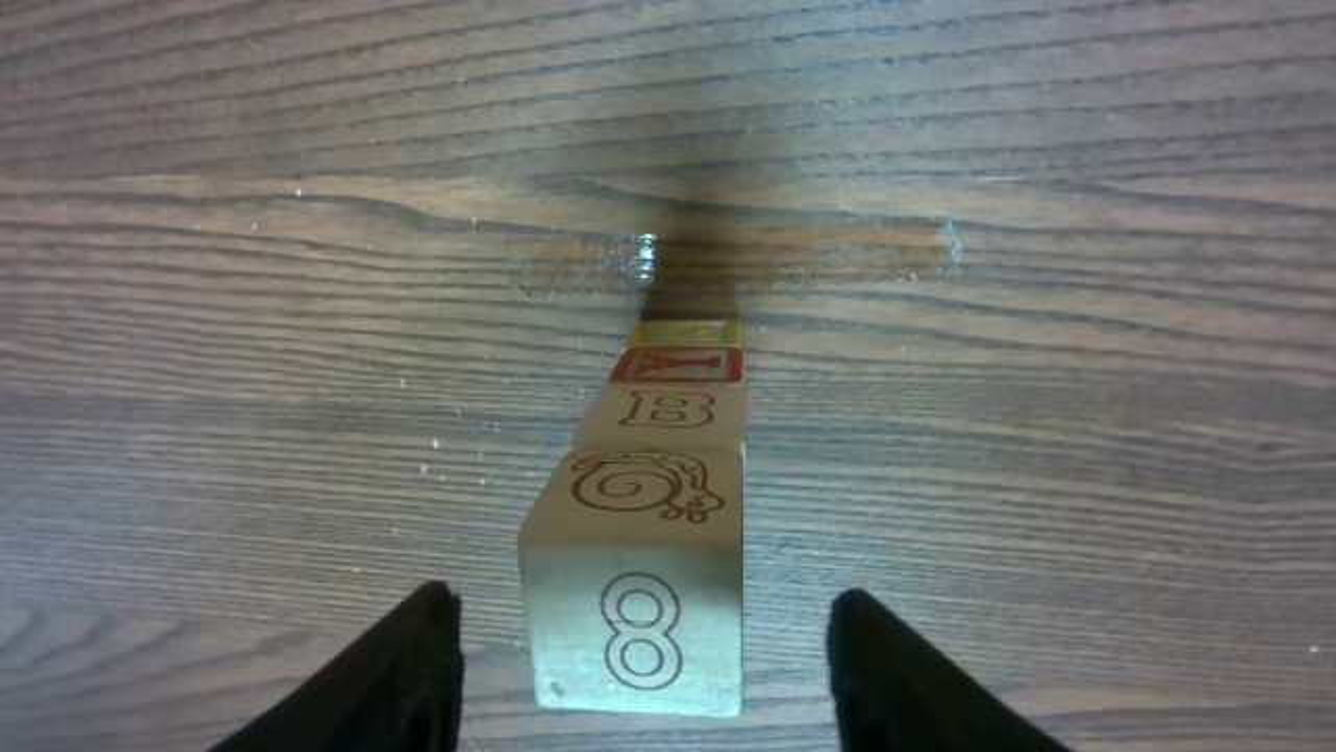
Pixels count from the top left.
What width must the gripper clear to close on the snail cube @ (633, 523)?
roughly 2.9 cm
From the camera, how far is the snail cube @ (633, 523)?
9.2 cm or so.
